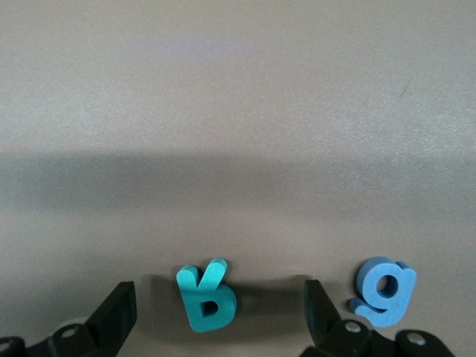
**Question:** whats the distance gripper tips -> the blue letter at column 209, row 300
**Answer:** approx 18 mm

